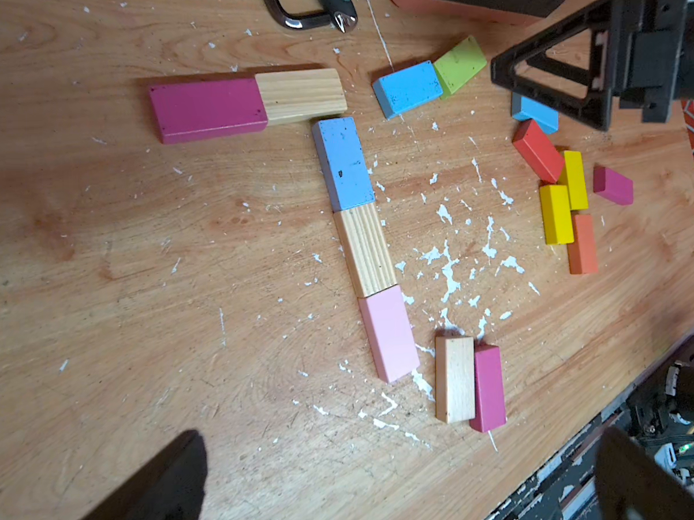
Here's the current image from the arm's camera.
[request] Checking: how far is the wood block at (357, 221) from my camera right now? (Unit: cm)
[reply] Roughly 27.6cm.
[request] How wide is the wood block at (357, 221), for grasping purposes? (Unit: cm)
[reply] Probably around 3.1cm.
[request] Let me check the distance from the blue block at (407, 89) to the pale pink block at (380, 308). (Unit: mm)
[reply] Looks like 164mm.
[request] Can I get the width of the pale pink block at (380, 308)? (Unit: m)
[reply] I'd put it at 0.032m.
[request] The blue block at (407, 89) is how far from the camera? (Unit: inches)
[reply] Depth: 12.4in.
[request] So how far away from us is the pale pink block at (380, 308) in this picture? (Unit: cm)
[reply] Estimated at 27.8cm.
